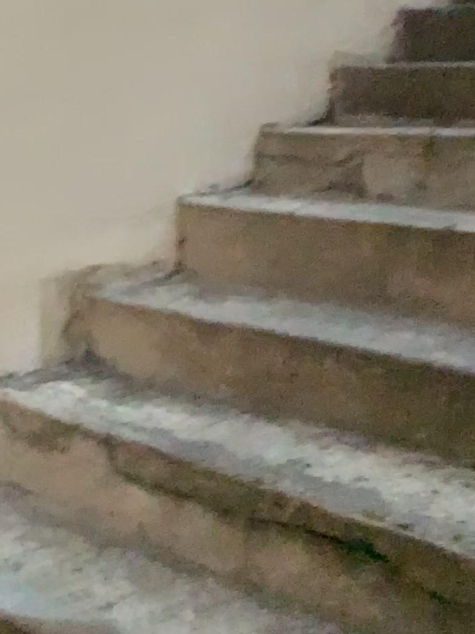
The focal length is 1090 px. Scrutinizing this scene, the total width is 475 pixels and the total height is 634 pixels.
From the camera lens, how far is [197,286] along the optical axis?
7.59 feet

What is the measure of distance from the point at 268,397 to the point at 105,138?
2.31 ft

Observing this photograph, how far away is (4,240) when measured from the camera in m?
2.06

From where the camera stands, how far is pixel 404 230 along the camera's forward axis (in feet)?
6.96

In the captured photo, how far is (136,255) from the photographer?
2358 mm

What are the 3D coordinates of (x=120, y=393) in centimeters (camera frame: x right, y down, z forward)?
(-22, 14, 203)

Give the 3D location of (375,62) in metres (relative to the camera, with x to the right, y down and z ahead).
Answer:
(0.38, -0.69, 2.96)

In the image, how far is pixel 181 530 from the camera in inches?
64.8

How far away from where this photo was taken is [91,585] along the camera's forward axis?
62.4 inches

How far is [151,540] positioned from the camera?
1690 millimetres

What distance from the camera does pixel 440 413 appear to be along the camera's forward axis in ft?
5.50

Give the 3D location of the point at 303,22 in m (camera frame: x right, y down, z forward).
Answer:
(0.17, -0.76, 2.77)

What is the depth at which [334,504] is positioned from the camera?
1516 millimetres
